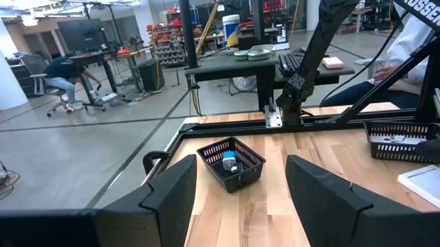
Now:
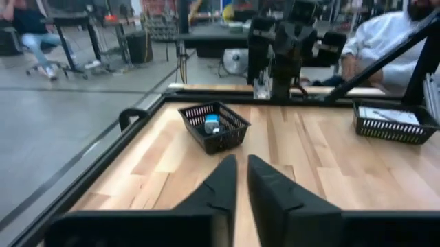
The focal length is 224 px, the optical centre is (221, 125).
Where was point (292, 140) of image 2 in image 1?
hidden
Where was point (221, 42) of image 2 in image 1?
[228, 71]
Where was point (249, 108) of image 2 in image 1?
[262, 138]
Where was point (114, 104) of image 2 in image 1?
[132, 133]
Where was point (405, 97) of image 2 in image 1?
[418, 113]
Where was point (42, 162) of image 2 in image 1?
[71, 197]
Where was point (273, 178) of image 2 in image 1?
on the gripper
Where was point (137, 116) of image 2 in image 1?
[159, 159]
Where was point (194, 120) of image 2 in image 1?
[212, 157]
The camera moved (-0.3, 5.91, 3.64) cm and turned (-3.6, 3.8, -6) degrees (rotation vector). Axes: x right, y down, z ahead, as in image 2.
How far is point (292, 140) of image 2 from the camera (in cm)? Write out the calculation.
In image 1: hidden, so can't triangulate
Estimated depth ≈ 52.8 cm
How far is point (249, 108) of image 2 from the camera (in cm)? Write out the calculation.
In image 1: (262, 138)
Lens distortion: small
Corrected for the turn = (262, 138) rotated by (3.6, -3.8, 6) degrees = (246, 127)
Parallax in y = 127 - 108 = 19 px
Pixels from centre = 127 - 125 = 2 px
Depth = (focal length * move down - pixels from centre * move ahead) / parallax = (224 * 5.91 - 2 * 3.64) / 19 = (1323.84 - 7.28) / 19 = 1316.56 / 19 = 69.3 cm
